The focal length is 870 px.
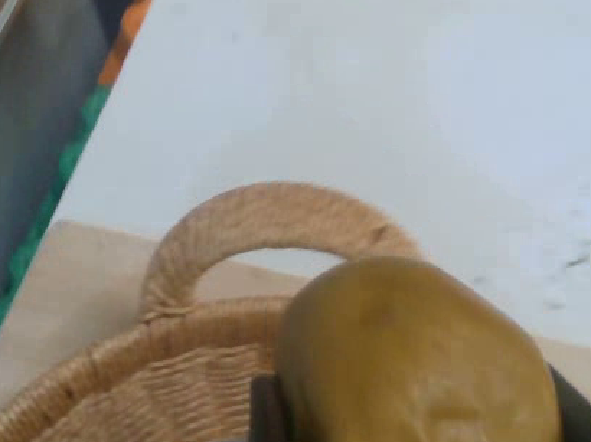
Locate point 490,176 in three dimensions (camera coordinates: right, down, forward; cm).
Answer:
(9.7, -2.2, 44.2)

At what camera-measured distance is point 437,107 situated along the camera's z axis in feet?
1.525

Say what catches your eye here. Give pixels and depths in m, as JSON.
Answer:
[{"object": "yellow-brown potato", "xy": [423, 398], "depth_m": 0.149}]

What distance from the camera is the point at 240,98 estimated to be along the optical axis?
0.471 metres

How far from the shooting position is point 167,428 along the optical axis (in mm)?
352

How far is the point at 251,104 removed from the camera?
0.469m

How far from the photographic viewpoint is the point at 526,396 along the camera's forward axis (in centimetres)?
15.5

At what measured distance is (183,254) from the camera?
0.321m

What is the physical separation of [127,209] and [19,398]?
0.145 meters

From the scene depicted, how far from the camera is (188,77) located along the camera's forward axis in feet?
1.572

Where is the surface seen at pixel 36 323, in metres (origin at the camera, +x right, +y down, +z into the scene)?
(-0.118, 0.047, 0.392)

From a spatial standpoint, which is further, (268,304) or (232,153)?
(232,153)

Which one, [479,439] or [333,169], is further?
[333,169]

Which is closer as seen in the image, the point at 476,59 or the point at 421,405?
the point at 421,405

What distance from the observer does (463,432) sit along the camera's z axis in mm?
146

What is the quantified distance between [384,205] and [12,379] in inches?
7.69

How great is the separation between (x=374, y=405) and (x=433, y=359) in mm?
14

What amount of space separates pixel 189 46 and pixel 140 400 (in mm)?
225
